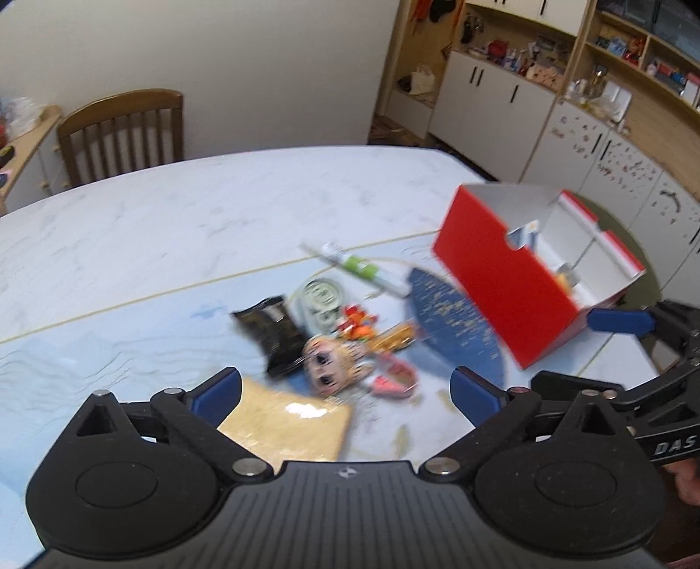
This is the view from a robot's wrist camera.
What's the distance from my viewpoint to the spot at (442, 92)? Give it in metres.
2.233 m.
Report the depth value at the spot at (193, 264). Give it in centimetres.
34.7 cm.
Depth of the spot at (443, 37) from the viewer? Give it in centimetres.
211.4 cm.
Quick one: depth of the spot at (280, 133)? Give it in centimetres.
119.0 cm.
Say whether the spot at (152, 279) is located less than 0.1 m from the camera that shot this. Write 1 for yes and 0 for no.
0
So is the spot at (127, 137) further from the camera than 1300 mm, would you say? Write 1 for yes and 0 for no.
0
